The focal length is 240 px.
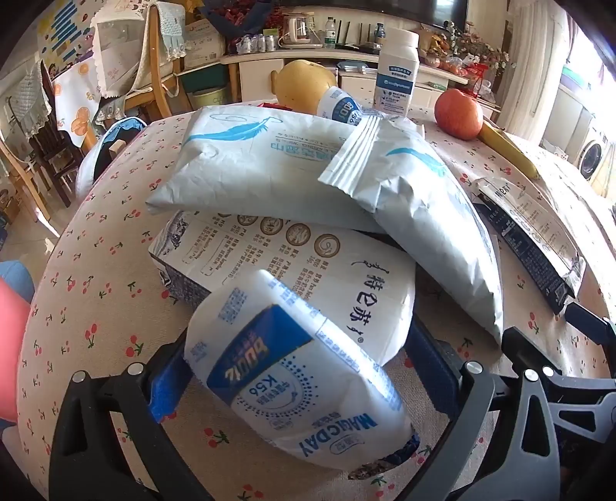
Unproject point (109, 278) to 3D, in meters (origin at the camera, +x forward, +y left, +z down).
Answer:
(0.131, 0.146, 0.020)

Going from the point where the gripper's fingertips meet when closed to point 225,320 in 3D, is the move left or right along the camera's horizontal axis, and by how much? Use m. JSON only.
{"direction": "left", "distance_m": 0.023}

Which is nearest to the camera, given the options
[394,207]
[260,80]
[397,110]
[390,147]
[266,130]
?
[394,207]

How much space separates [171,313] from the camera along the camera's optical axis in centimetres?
11.9

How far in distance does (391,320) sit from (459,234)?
46mm

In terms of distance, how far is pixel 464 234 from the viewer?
3.35 inches

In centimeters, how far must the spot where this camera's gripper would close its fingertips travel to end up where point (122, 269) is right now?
13.5

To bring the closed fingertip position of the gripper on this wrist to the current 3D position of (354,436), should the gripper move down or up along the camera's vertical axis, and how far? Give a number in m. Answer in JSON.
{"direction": "down", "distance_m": 0.020}

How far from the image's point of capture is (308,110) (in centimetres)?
25.2

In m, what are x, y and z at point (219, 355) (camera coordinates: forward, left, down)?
(0.064, 0.026, 0.032)

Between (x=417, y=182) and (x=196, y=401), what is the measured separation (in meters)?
0.139

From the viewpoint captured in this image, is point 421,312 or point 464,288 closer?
point 464,288

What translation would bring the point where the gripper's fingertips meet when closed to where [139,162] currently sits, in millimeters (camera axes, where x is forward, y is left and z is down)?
(97, 206, -147)

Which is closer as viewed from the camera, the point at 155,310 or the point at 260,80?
the point at 155,310

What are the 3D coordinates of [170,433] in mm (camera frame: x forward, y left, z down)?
(78, 67, 92)

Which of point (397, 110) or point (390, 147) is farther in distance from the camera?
point (397, 110)

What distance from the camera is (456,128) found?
0.810ft

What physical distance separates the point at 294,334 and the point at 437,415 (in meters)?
0.095

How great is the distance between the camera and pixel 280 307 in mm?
63

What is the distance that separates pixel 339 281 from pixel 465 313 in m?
0.091

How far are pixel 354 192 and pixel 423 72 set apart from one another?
5.020 feet

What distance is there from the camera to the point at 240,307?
0.065 m

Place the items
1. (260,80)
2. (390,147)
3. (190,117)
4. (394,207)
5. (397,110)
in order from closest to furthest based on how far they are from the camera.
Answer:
(394,207) < (390,147) < (397,110) < (190,117) < (260,80)

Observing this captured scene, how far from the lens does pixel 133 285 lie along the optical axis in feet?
0.421

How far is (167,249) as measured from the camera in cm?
11.2

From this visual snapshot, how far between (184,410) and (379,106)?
345 millimetres

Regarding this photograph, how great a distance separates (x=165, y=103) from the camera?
91.2cm
